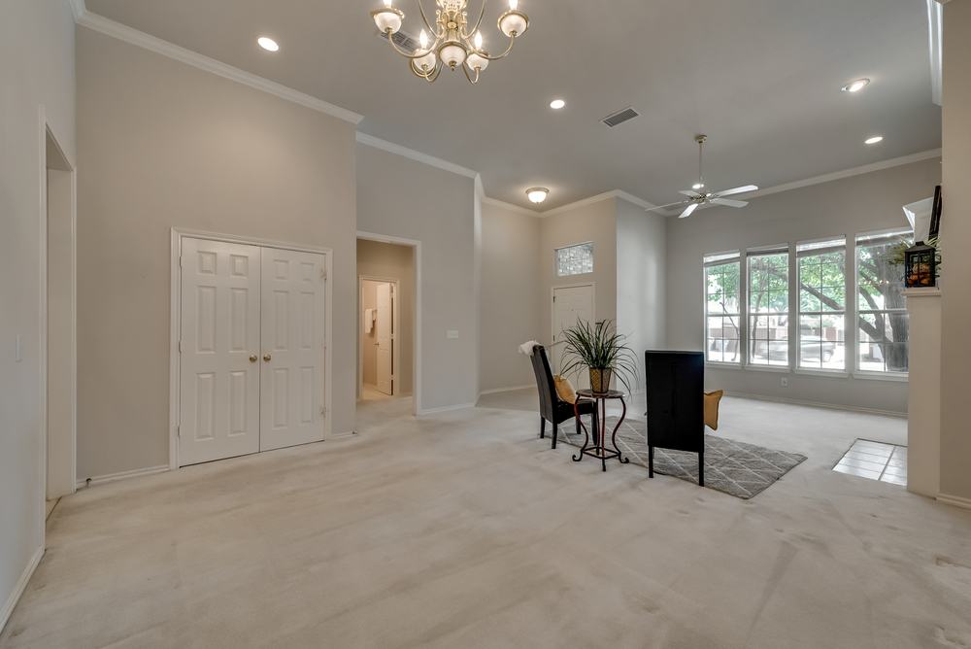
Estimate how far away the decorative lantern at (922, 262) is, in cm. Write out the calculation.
Opposite edges: (920, 242), (920, 288)
Real span: about 33.9 cm
Span in the image = 288 - 242 = 46 px
Focal length: about 400 px
Depth = focal length * real span / span in the image = 400 * 33.9 / 46 = 294.8 cm
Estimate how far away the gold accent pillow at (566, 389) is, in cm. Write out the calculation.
Opposite edges: (560, 375), (570, 404)
Real span: about 31.6 cm
Span in the image = sqrt((570 - 560)^2 + (404 - 375)^2) = 31 px
Depth = focal length * real span / span in the image = 400 * 31.6 / 31 = 407.7 cm
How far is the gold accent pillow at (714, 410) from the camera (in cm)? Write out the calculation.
Opposite edges: (717, 389), (711, 429)
Real span: about 37.4 cm
Span in the image = sqrt((717 - 711)^2 + (429 - 389)^2) = 40 px
Depth = focal length * real span / span in the image = 400 * 37.4 / 40 = 374.0 cm
